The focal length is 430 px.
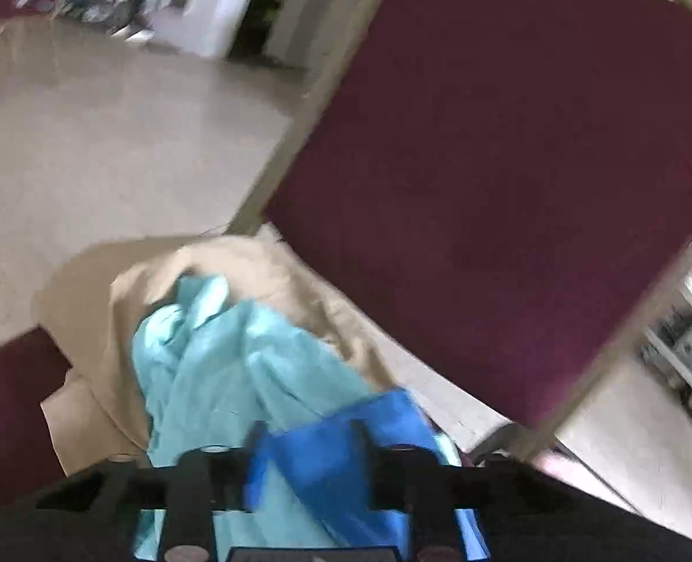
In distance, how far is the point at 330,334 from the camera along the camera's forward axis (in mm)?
345

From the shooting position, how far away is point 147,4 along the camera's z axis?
2.670m

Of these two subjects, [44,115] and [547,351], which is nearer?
[547,351]

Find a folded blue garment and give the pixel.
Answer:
[342, 459]

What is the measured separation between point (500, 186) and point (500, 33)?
0.127m

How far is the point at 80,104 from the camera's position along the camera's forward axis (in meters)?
1.509

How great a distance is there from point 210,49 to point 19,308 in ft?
8.721

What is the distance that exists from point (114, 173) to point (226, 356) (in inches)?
48.45

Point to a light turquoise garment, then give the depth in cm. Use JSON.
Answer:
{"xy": [220, 366], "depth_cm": 26.4}

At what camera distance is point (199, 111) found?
6.169 feet

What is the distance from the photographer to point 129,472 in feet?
0.256

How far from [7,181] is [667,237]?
57.85 inches

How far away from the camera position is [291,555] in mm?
56

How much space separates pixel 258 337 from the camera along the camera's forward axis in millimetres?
289

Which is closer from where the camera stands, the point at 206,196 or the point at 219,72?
the point at 206,196

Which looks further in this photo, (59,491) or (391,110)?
(391,110)

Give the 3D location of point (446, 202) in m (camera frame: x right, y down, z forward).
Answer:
(0.079, -0.062, 0.330)

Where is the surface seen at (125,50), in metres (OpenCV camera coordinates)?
(-1.444, -1.622, 2.353)

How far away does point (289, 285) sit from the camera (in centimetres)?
35.9
